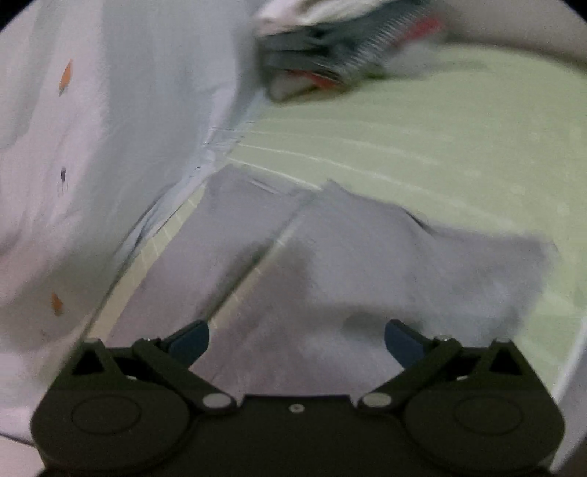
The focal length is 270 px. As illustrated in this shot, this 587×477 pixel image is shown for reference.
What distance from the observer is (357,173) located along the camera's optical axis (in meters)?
0.283

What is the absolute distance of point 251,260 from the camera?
299 millimetres

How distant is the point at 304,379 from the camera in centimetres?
19.3

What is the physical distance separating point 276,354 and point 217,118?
0.500 metres

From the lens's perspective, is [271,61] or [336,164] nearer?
[336,164]

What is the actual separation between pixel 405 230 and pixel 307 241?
0.098 m

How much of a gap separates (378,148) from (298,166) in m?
0.112

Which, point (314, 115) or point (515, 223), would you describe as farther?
point (314, 115)

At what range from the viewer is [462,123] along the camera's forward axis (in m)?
0.235

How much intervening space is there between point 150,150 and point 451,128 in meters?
0.520

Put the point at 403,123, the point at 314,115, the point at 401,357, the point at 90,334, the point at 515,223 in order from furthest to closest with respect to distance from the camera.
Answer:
the point at 90,334 → the point at 314,115 → the point at 403,123 → the point at 515,223 → the point at 401,357

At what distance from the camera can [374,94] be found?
35.3 cm

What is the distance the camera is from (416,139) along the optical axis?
0.260 m

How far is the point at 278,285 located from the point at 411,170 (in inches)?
6.83

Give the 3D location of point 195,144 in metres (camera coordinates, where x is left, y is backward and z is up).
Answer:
(0.221, -0.517, 0.236)

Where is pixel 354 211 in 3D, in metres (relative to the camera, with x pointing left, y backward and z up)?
(-0.053, -0.257, 0.042)

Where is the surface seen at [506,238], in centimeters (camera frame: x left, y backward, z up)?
(-15.4, -15.8, 1.2)

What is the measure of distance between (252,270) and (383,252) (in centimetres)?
14.1

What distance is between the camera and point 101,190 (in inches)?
16.27

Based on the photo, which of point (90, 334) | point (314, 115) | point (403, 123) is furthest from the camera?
point (90, 334)

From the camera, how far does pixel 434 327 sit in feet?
0.528

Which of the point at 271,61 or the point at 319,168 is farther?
the point at 271,61

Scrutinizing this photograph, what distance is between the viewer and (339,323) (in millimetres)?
204
